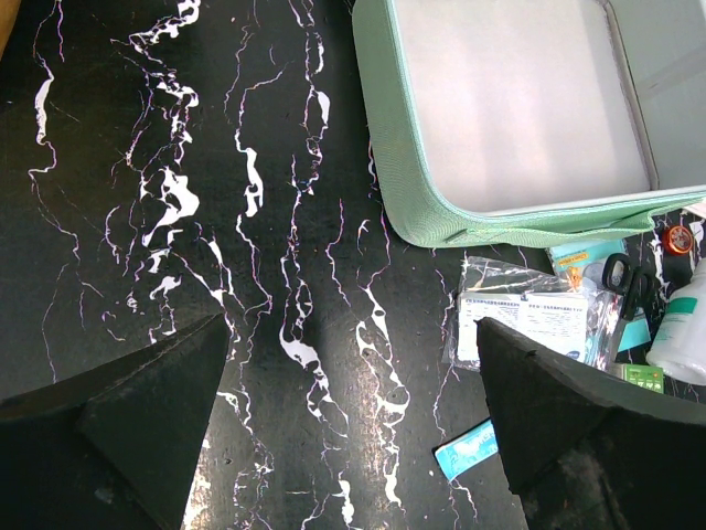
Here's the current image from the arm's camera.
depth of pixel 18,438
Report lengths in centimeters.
approximately 5.8 cm
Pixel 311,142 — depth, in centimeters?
approximately 32.9 cm
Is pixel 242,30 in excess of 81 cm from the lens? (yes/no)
no
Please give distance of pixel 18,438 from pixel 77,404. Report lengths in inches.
approximately 0.5 in
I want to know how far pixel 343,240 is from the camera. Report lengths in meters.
approximately 0.323 m
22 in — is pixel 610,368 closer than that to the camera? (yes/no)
yes
